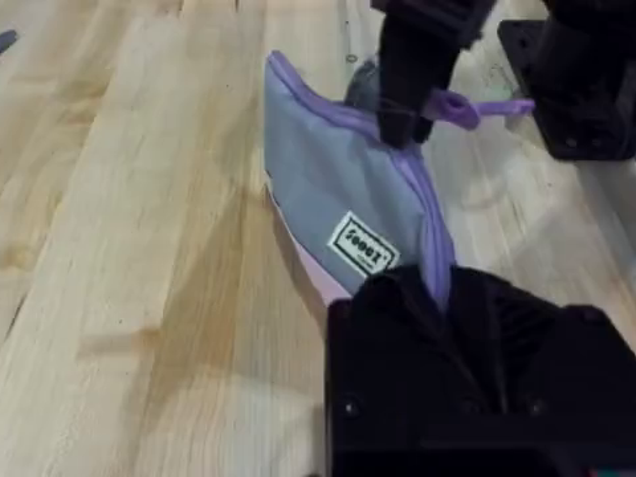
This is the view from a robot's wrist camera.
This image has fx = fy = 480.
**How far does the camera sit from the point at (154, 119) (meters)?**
Roughly 0.412 meters.

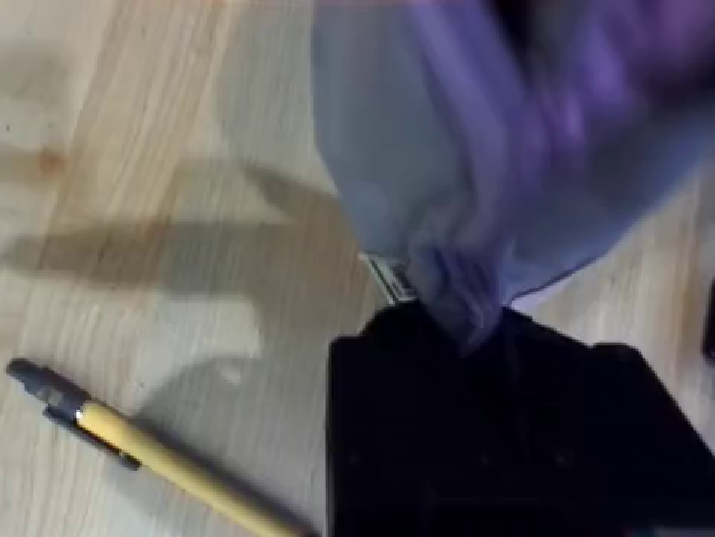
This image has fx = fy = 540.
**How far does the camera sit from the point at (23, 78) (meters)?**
Roughly 0.216 meters.

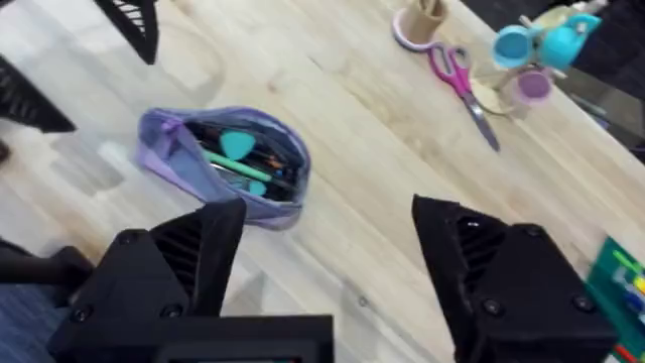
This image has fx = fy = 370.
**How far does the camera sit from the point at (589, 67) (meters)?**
Roughly 2.010 meters.

